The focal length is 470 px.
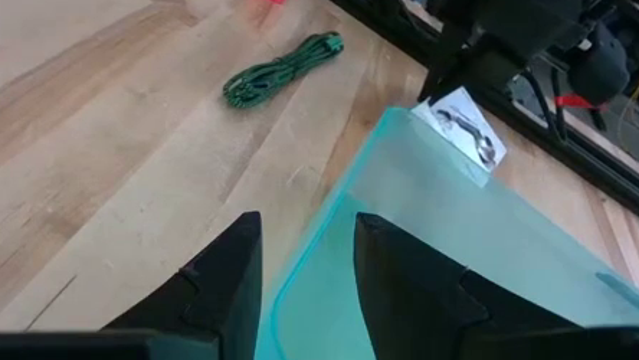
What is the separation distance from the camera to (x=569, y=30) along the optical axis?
12.18 inches

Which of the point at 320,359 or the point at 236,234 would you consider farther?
the point at 320,359

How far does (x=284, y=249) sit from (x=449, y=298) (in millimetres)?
185

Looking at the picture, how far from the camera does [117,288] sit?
0.188 m

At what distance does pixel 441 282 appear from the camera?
2.96 inches

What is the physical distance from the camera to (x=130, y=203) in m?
0.215

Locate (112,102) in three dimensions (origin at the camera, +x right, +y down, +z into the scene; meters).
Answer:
(-0.114, -0.042, 0.248)

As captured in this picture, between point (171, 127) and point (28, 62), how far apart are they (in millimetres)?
82

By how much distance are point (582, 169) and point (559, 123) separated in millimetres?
59

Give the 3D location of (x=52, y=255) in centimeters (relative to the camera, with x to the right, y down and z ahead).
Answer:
(-10.8, 3.1, 18.1)

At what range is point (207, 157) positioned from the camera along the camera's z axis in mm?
262

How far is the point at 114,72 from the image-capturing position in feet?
0.861

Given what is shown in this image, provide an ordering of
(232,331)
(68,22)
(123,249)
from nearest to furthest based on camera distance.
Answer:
(232,331) → (123,249) → (68,22)

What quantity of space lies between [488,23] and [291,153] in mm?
160

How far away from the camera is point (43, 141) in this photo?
0.209m

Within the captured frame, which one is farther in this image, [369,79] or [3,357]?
[369,79]

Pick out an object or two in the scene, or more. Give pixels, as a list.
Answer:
- bundled green cord [282, 71]

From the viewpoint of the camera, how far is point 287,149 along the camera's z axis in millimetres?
305
